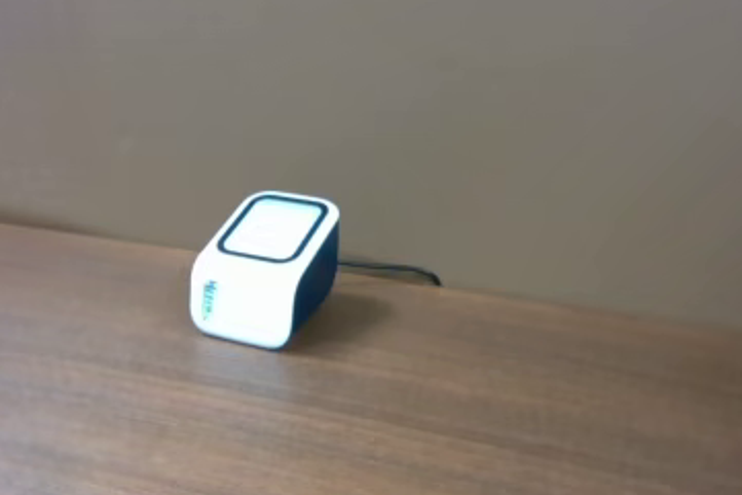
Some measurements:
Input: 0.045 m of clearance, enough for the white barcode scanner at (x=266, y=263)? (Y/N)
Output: N.
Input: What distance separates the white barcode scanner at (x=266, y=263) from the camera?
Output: About 50.3 cm.
